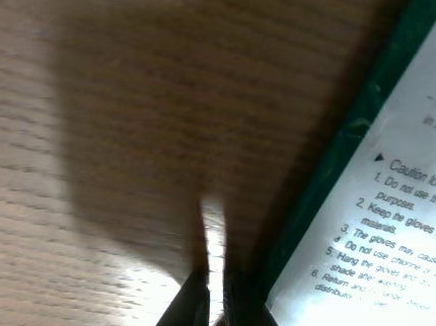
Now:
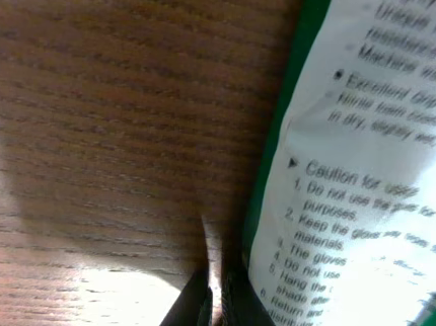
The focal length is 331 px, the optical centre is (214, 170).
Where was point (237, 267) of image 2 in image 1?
on the gripper
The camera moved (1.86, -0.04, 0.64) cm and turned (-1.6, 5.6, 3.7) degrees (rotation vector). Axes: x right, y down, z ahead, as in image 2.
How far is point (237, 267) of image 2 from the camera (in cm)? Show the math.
Match in image 1: it moves with the camera, so can't triangulate
Depth ≈ 9.3 cm
